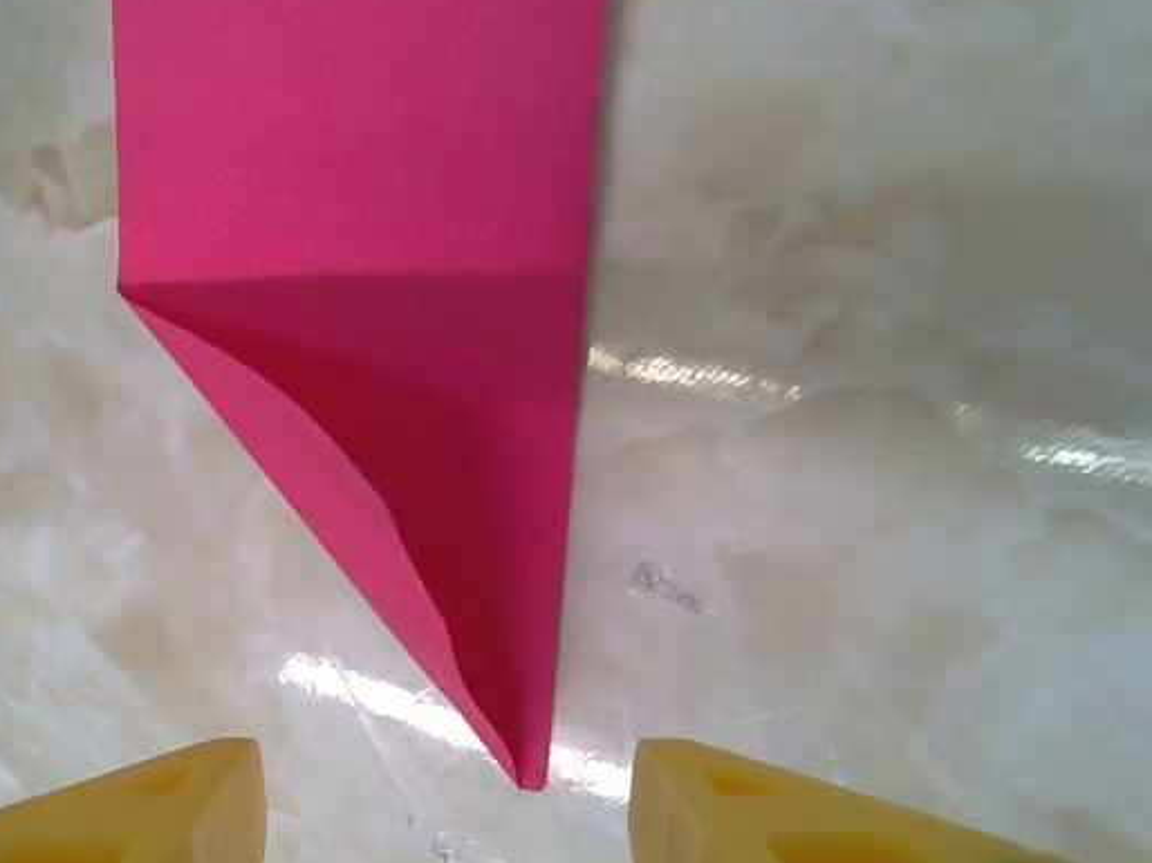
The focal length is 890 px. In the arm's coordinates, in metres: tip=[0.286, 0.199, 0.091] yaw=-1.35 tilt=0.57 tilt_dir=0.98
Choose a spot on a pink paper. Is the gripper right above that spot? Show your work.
Pink paper: pixel (357, 79)
Spot straight below the gripper: (621, 608)
Gap right in the image ≈ -0.054 m
Gap up in the image ≈ 0.106 m
Image right, in the arm's axes = (cos(yaw), sin(yaw)) = (cos(-1.35), sin(-1.35)) = (0.219, -0.976)
Image up, in the arm's axes = (-sin(yaw), cos(yaw)) = (0.976, 0.219)
Move = gap right * image right + gap up * image up = -0.054 * (0.219, -0.976) + 0.106 * (0.976, 0.219) = (0.092, 0.076) m
Target = tip + move = (0.286, 0.199) + (0.092, 0.076) = (0.378, 0.275) m
Distance to move = sqrt(0.092^2 + 0.076^2) = 0.119 m
Lined up (within 0.02 m)? 0.119 >= 0.02, so no
